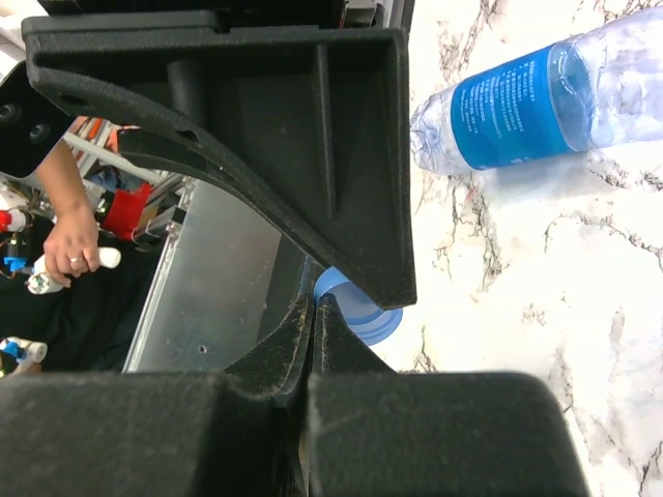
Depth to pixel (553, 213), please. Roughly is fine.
It's about 25 cm away.

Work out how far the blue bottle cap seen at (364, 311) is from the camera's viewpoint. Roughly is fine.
It's 15 cm away.

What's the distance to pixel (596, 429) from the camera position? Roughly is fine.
Its depth is about 20 cm.

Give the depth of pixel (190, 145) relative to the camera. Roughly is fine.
That's 11 cm.

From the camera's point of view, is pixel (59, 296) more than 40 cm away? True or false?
True.

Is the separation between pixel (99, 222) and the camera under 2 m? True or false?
True.

